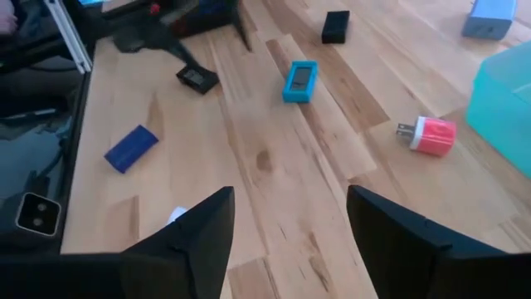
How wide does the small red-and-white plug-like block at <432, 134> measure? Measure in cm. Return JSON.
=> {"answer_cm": 3.3}
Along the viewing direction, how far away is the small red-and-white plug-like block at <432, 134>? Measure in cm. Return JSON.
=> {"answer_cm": 25.6}
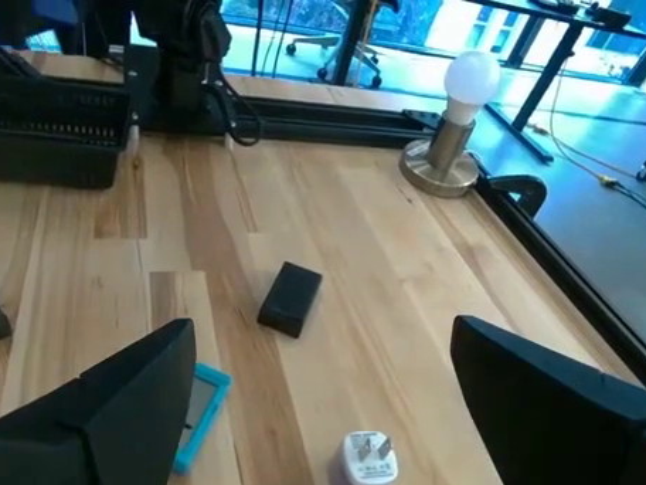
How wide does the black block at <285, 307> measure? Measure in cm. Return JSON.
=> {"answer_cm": 3.4}
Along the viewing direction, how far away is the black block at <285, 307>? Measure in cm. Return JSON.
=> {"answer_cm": 35.3}
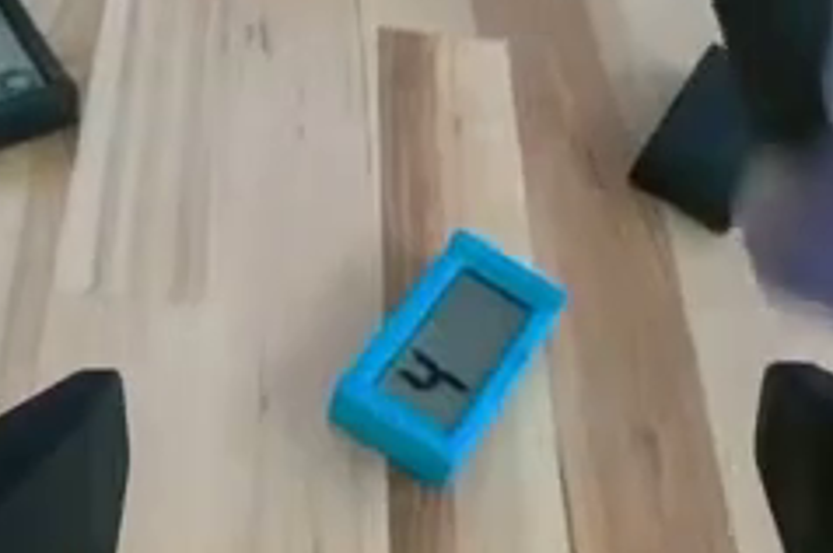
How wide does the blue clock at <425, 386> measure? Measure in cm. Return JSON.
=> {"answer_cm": 3.5}
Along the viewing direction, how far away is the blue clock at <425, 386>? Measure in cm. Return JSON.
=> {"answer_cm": 28.3}
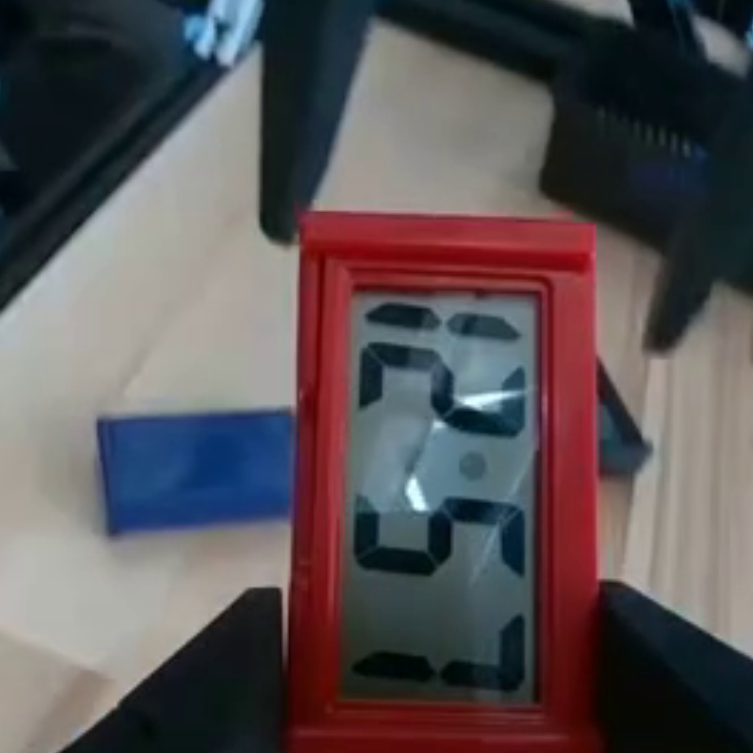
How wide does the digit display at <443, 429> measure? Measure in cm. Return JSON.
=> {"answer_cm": 2.2}
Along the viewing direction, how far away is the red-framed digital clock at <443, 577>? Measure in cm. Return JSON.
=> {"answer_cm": 10.3}
